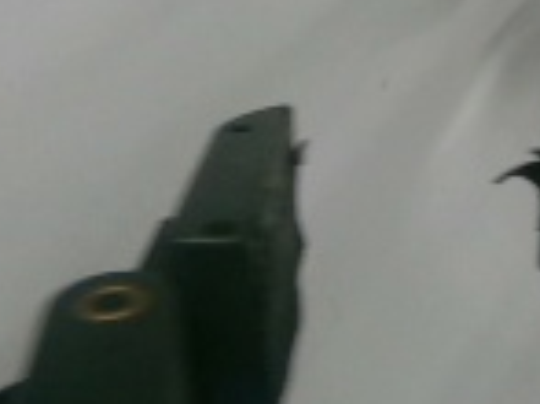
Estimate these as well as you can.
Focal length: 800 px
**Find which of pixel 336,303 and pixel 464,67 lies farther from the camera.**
pixel 464,67

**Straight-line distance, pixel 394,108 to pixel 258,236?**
135 millimetres

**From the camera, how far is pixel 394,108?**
210 millimetres

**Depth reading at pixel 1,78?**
207 millimetres

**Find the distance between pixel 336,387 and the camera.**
179 millimetres

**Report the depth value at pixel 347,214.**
197 millimetres

